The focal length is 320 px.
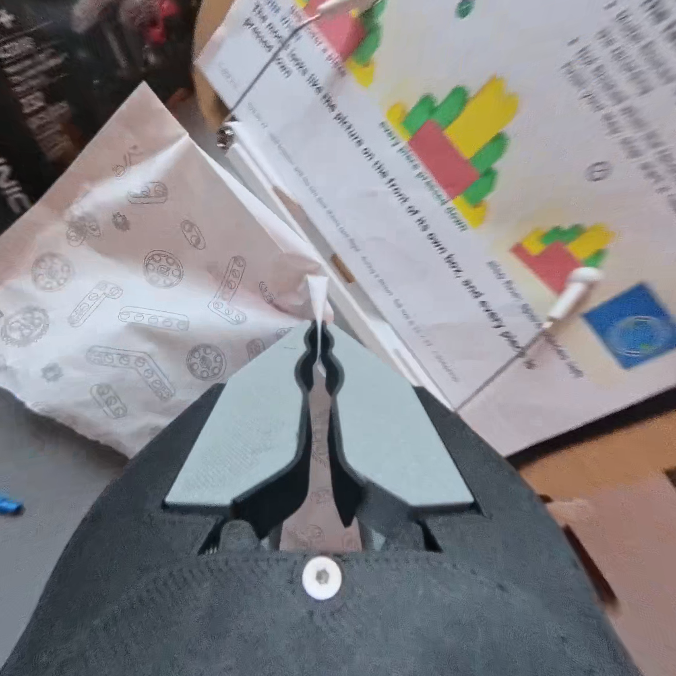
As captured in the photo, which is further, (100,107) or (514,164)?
(100,107)

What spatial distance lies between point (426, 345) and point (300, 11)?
0.18 meters

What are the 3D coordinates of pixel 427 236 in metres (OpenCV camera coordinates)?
(0.043, -0.049, 0.167)

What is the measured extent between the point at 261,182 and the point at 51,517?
20.1cm

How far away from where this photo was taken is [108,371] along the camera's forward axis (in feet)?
0.45

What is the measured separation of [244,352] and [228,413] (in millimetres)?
63

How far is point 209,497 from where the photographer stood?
6.2 cm

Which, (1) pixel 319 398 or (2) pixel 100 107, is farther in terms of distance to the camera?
(2) pixel 100 107

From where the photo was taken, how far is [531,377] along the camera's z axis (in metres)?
0.16

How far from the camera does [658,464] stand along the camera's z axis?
0.15m

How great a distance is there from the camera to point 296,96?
0.580ft

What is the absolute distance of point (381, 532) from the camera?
0.227 ft

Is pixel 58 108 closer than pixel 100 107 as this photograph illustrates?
Yes

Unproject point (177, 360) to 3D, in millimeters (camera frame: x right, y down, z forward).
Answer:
(-72, 11, 140)

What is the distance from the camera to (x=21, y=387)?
5.29 inches

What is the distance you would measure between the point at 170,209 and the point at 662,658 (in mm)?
481

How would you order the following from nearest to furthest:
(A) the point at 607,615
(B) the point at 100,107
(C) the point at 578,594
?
(C) the point at 578,594 < (B) the point at 100,107 < (A) the point at 607,615

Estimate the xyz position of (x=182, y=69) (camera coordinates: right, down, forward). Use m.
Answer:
(-0.124, -0.210, 0.260)

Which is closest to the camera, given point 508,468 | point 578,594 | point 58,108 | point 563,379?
point 578,594

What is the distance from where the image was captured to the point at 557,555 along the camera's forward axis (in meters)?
0.06

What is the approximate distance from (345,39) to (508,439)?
0.701 feet

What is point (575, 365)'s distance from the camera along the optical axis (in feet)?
0.51

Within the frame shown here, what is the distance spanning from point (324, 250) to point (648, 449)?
18.1 cm
